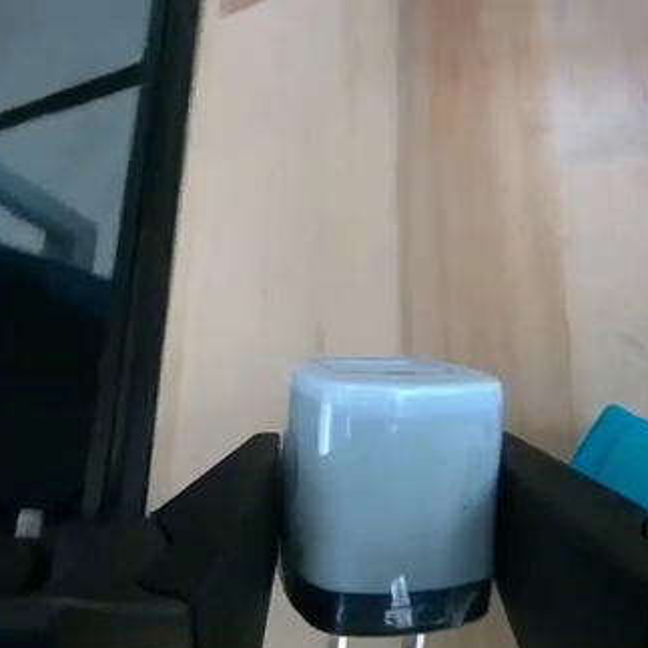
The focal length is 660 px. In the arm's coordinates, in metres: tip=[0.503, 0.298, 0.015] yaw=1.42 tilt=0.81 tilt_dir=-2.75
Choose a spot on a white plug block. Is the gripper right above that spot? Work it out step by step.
White plug block: pixel (394, 462)
Where the gripper would land: (395, 467)
Gap right in the picture ~ 0.010 m
Gap up in the picture ~ -0.004 m
Picture right, in the arm's axes = (cos(yaw), sin(yaw)) = (cos(1.42), sin(1.42)) = (0.150, 0.989)
Picture up, in the arm's axes = (-sin(yaw), cos(yaw)) = (-0.989, 0.150)
Move = gap right * picture right + gap up * picture up = 0.010 * (0.150, 0.989) + (-0.004) * (-0.989, 0.150) = (0.005, 0.009) m
Goal = tip + move = (0.503, 0.298) + (0.005, 0.009) = (0.508, 0.307) m
Length of the move = sqrt(0.005**2 + 0.009**2) = 0.010 m
Lined up (within 0.02 m)? 0.010 < 0.02, so yes
